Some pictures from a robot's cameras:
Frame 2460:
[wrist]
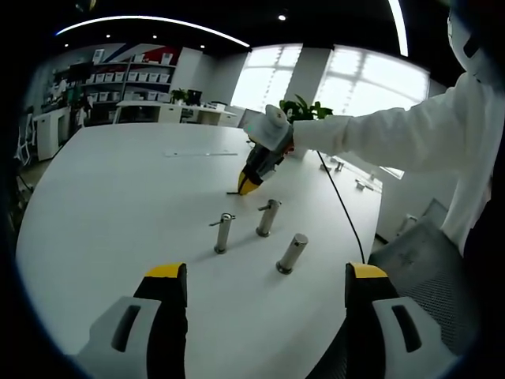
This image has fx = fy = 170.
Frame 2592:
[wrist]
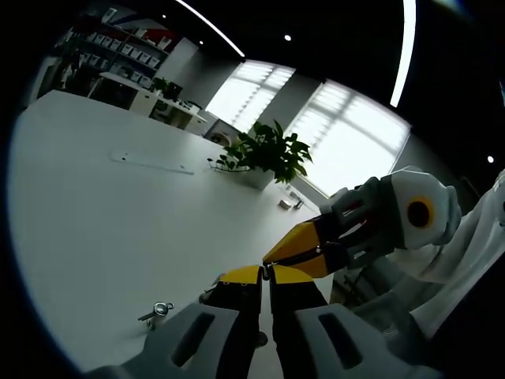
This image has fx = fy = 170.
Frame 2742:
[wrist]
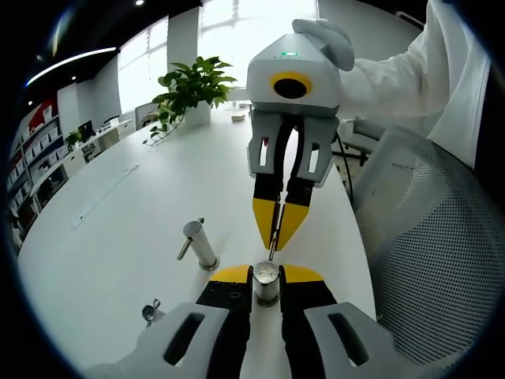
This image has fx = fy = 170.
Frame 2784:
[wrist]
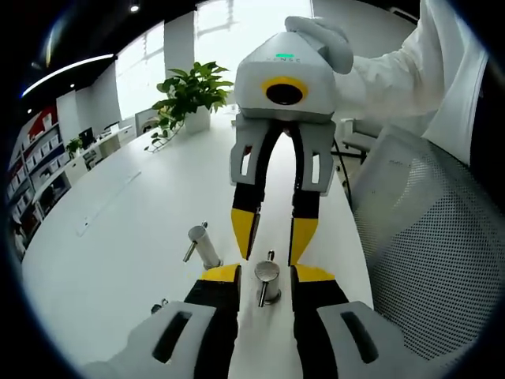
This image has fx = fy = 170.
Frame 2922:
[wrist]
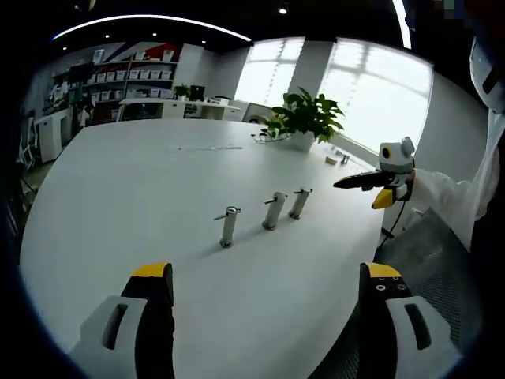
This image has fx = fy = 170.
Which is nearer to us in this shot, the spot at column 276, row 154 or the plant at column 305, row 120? The spot at column 276, row 154
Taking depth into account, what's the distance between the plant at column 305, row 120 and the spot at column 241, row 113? 296.3 cm
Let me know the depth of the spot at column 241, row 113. 336.5 cm
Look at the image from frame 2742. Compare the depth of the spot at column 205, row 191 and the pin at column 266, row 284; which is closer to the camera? The pin at column 266, row 284
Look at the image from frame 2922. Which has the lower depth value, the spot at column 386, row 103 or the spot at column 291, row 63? The spot at column 386, row 103
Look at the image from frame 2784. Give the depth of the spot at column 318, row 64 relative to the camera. 6.8 cm
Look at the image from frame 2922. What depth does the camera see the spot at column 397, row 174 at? 25.6 cm
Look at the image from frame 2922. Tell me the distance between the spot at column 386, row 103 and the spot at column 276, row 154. 226.4 cm
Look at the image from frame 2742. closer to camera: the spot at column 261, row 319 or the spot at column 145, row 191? The spot at column 261, row 319
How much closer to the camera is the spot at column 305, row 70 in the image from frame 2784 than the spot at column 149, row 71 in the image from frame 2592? 290.3 cm
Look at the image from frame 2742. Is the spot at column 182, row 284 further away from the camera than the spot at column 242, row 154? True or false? False
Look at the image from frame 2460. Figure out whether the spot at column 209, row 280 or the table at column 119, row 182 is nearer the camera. The spot at column 209, row 280
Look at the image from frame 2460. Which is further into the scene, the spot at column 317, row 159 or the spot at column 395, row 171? The spot at column 395, row 171
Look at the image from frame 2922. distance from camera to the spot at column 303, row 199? 31.2 cm
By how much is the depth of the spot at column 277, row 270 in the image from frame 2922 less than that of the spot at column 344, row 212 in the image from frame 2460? 26.8 cm
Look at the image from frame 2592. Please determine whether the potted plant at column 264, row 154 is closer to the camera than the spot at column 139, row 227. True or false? False
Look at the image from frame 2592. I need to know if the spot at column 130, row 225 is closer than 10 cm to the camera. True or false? False
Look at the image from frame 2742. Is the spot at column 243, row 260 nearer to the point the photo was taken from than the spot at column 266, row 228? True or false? False
